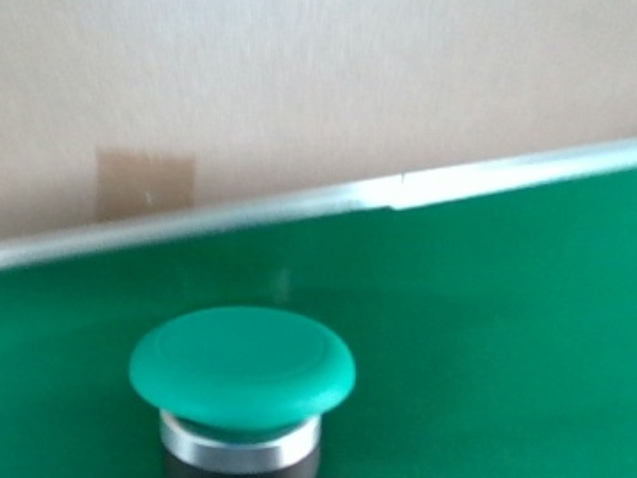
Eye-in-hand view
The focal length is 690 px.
The green-capped button has a width of 4.2 cm.
From where the picture was taken, the green-capped button is about 12.6 cm away.
